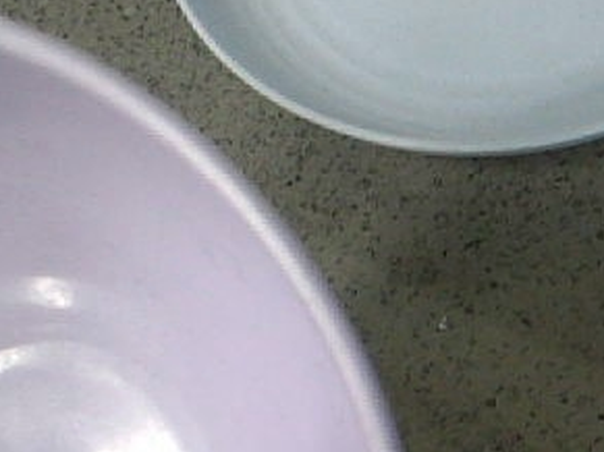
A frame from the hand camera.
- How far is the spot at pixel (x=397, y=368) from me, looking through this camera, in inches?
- ~10.6 in
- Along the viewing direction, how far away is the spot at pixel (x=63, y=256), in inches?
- ~5.8 in
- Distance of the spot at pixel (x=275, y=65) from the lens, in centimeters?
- ~30.0 cm
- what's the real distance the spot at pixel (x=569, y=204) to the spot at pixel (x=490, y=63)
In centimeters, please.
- ~4.9 cm
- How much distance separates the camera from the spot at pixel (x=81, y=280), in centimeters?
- ~15.0 cm
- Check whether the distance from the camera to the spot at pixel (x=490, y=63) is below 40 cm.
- yes
